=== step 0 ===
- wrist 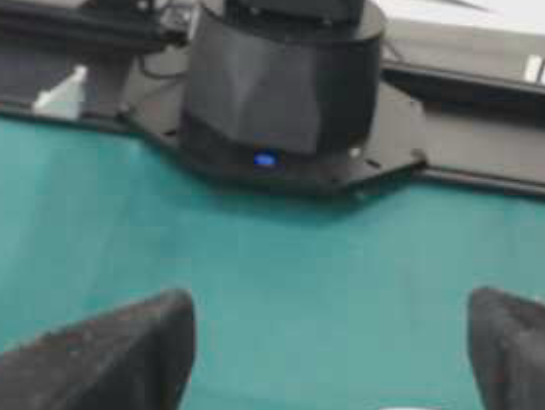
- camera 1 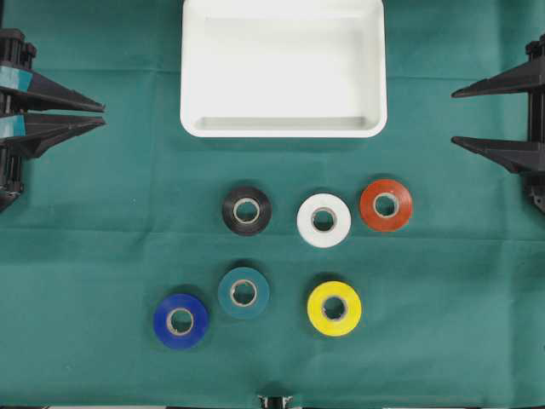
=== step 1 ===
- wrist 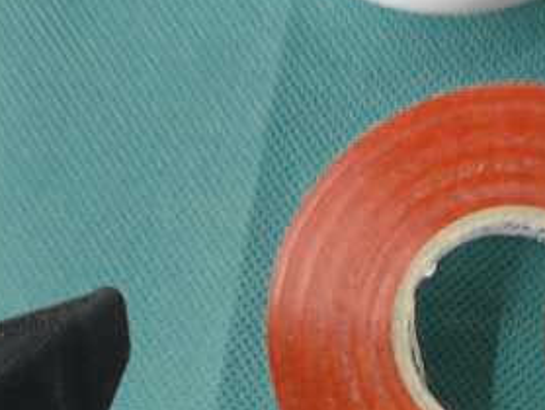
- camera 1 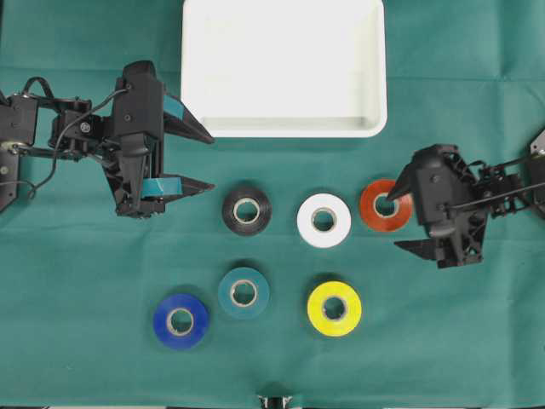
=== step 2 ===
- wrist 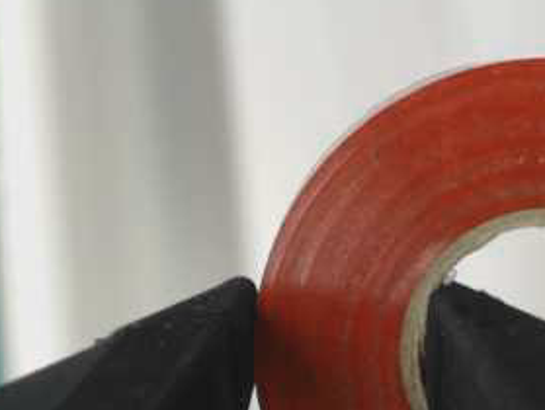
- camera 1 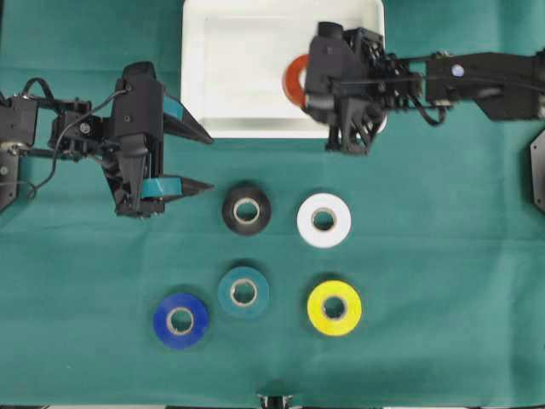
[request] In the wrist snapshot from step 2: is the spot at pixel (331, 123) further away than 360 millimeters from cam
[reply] no
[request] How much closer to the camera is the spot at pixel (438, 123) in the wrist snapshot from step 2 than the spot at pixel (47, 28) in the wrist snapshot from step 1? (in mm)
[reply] 66 millimeters
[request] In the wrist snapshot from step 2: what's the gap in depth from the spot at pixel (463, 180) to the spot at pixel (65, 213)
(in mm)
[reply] approximately 47 millimeters
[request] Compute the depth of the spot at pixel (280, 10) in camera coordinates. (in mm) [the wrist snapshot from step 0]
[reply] approximately 787 millimeters
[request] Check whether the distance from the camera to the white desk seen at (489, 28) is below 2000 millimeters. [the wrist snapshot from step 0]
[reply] yes
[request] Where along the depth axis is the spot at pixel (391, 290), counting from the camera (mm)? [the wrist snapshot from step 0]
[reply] approximately 717 millimeters
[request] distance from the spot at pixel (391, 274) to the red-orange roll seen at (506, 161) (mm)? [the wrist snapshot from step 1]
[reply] approximately 24 millimeters
